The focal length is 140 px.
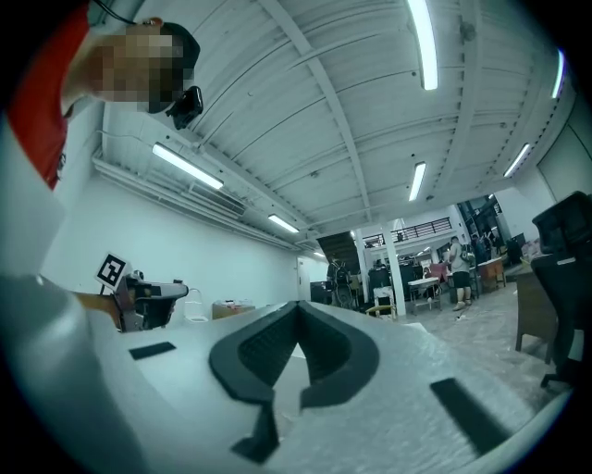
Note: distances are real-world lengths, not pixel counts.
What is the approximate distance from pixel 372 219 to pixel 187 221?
4.883 metres

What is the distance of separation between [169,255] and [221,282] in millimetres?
1336

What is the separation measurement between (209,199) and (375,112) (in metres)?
3.114

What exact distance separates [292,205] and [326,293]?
2.792 m

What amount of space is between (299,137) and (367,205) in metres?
2.230

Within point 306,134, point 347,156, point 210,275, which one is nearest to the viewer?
point 306,134

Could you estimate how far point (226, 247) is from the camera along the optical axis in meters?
3.376

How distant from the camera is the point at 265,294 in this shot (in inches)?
160.77

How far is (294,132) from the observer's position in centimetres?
165.1

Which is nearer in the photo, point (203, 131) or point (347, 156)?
point (203, 131)

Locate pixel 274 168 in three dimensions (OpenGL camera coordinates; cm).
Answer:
(-39.3, 109.0, -225.2)

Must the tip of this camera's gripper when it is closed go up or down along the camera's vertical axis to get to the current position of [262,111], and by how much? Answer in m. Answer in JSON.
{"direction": "up", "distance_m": 1.510}

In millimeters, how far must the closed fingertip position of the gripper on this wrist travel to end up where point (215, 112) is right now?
2145

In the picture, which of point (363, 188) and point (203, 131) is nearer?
point (203, 131)

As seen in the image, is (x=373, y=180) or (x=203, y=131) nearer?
(x=203, y=131)

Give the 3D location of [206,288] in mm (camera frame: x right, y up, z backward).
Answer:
(-2019, -1251, -2670)

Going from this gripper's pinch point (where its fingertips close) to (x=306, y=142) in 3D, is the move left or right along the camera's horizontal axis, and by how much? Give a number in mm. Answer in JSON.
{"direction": "right", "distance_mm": 143}

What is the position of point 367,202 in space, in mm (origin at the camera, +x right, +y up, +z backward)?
(1611, 689, -2948)

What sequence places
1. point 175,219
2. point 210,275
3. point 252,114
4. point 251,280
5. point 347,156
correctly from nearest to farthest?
point 252,114 < point 347,156 < point 175,219 < point 210,275 < point 251,280

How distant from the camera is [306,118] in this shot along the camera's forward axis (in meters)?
1.468

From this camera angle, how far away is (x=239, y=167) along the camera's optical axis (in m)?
2.093

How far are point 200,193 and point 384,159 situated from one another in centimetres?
341.3

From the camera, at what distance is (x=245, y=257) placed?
383.7cm

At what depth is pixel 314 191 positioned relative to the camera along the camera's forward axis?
9.423ft

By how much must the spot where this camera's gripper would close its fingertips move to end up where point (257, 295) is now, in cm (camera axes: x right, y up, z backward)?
(-116.0, -181.9, -371.4)

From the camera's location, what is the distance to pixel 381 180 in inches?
100.19

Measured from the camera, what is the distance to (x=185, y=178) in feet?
6.983
